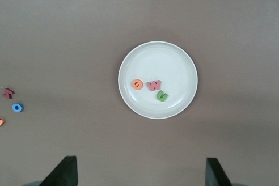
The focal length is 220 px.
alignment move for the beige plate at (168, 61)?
Right: 0.040 m, then up: 0.065 m
